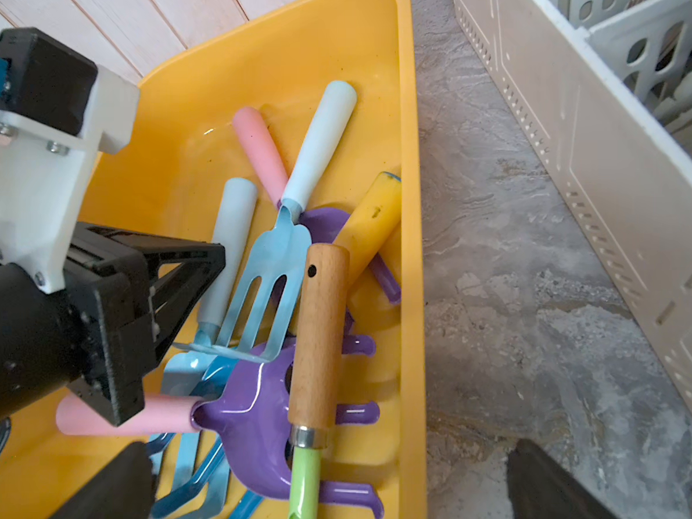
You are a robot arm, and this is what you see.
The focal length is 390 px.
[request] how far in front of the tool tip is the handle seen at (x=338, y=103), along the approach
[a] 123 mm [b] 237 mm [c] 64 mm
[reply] [b]
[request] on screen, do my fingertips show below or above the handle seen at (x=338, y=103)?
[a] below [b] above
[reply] [a]
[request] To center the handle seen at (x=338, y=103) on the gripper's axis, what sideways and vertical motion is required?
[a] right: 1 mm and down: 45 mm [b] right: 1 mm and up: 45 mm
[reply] [b]
